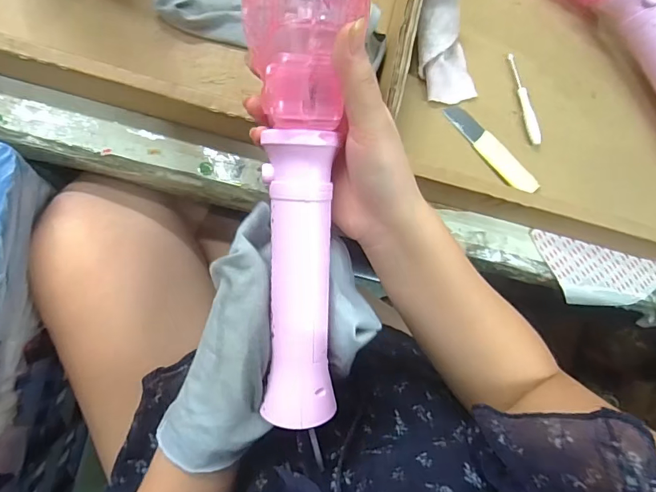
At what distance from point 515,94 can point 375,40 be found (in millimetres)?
139

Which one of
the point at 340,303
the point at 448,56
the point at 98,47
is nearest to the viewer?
the point at 340,303

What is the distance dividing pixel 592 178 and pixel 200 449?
389 mm

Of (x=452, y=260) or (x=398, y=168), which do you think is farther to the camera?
(x=452, y=260)

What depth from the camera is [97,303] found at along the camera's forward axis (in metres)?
0.36

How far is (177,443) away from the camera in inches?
11.52

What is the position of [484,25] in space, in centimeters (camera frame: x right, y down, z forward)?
(14.4, -20.2, 41.4)

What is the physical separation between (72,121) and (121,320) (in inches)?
6.38

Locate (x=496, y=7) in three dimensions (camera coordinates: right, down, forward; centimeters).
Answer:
(15.5, -22.0, 41.5)

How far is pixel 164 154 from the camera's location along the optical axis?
1.181 ft

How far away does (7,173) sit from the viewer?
313mm

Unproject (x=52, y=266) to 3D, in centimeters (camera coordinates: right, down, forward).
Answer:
(-21.5, 1.6, 35.2)

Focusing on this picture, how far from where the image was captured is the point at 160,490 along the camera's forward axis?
0.983 ft

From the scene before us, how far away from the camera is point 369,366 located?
0.40 m

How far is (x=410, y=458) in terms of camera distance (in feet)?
0.96

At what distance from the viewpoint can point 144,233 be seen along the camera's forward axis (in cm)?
38.3

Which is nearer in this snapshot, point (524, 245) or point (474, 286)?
point (474, 286)

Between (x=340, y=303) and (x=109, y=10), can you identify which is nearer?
(x=340, y=303)

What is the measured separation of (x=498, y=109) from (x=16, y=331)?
0.45 meters

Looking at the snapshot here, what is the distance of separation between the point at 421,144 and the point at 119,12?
10.59 inches

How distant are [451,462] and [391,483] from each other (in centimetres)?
4.4

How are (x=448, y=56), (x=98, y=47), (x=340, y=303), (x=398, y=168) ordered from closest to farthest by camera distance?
1. (x=398, y=168)
2. (x=340, y=303)
3. (x=98, y=47)
4. (x=448, y=56)

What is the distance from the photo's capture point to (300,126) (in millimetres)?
248
